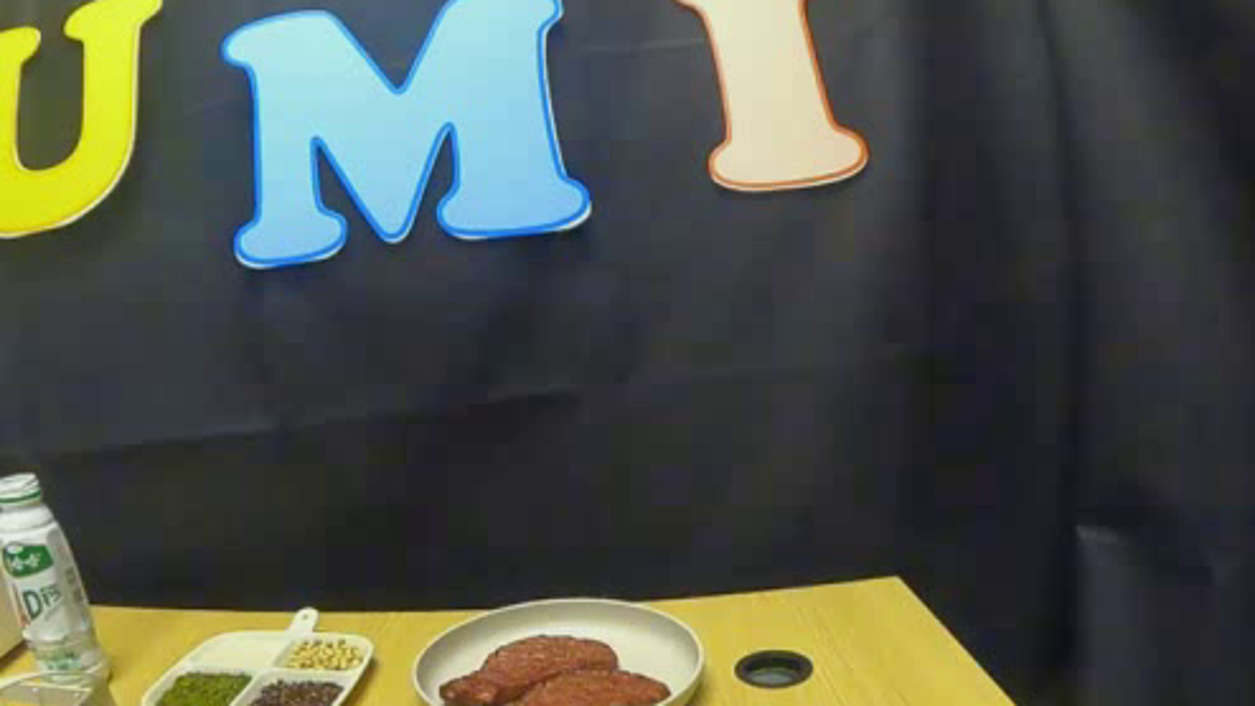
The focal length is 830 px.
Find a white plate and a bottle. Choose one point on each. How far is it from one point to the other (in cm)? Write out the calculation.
White plate: pixel (646, 636), depth ≈ 59.5 cm
Bottle: pixel (49, 598), depth ≈ 54.1 cm
Offset in the image plane ≈ 45.2 cm
Depth offset = 59.5 - 54.1 = 5.4 cm
Total distance = √(offset in the image plane² + depth offset²) = √(45.2² + 5.4²) = 45.5 cm
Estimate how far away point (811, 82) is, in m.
0.73
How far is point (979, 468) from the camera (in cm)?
77.6
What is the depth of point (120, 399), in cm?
78.9
